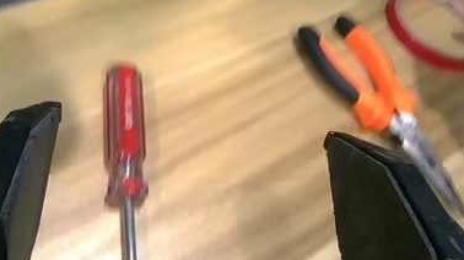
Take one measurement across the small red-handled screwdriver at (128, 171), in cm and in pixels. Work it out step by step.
True size ~ 2.0 cm
Endpoints: (109, 172), (142, 171)
Size in pixels = sqrt((142 - 109)**2 + (172 - 171)**2) = 33 px
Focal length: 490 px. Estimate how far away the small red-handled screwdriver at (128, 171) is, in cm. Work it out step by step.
Distance from the camera = focal length * true size / size in pixels = 490 * 2.0 / 33 = 29.7 cm
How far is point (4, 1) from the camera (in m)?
0.304
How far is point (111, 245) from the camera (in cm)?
26.4
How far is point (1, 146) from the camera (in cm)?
9.6
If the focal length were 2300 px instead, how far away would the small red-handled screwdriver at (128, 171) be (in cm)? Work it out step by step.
Distance from the camera = focal length * true size / size in pixels = 2300 * 2.0 / 33 = 139.4 cm
